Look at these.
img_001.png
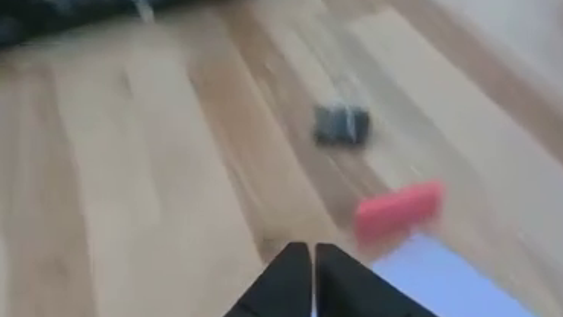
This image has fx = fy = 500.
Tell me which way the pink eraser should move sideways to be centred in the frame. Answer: Left.
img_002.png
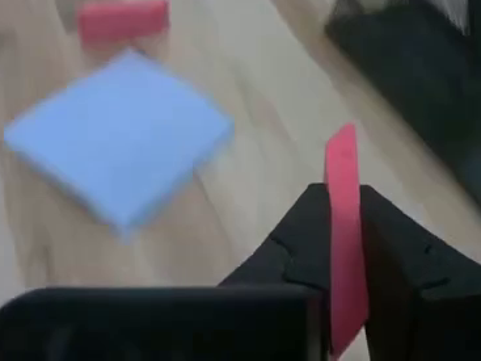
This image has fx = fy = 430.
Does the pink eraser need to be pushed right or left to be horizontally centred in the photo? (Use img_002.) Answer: Right.
